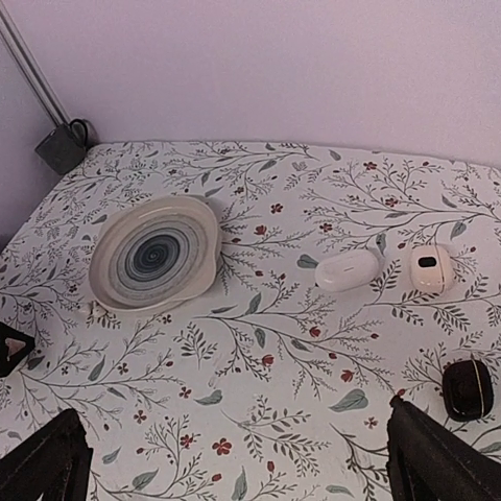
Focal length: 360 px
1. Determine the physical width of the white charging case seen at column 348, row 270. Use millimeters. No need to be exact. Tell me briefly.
35 millimeters wide.
